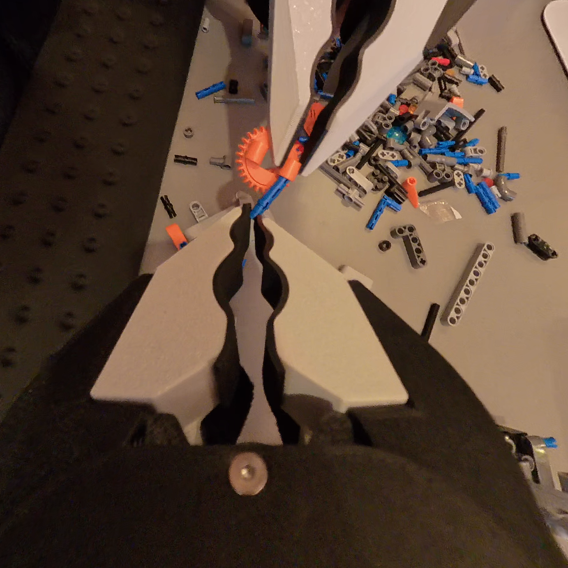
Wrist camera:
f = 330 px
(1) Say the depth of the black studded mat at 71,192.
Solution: approx. 18.1 centimetres
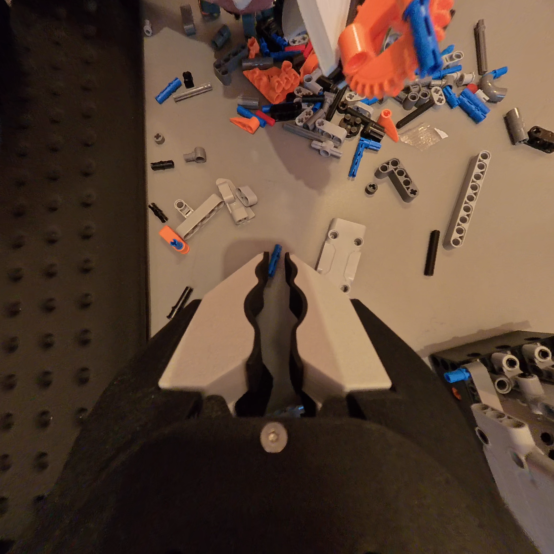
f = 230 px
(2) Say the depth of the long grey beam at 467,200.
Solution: approx. 15.2 centimetres
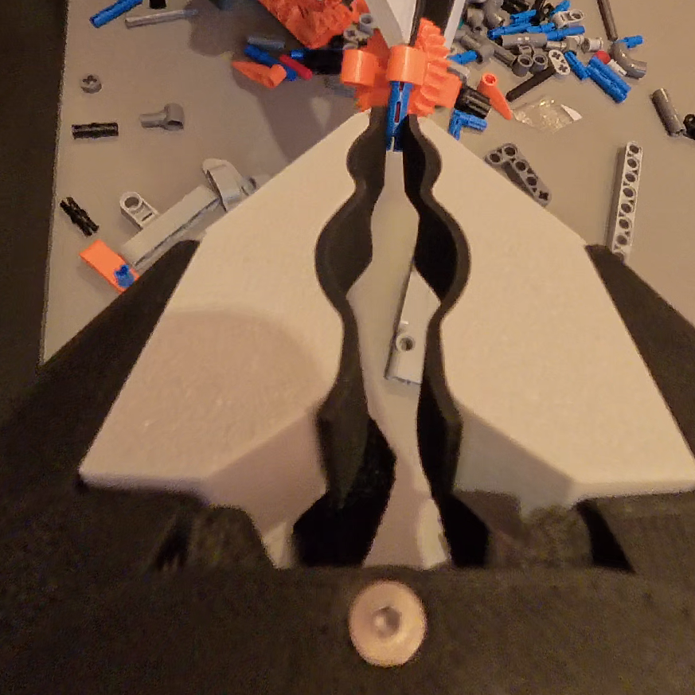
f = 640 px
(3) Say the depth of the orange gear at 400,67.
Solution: approx. 13.8 centimetres
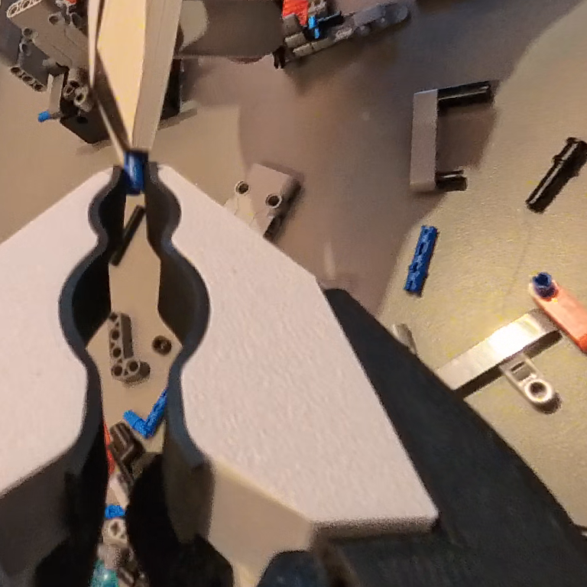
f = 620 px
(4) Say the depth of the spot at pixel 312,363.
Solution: approx. 8.6 centimetres
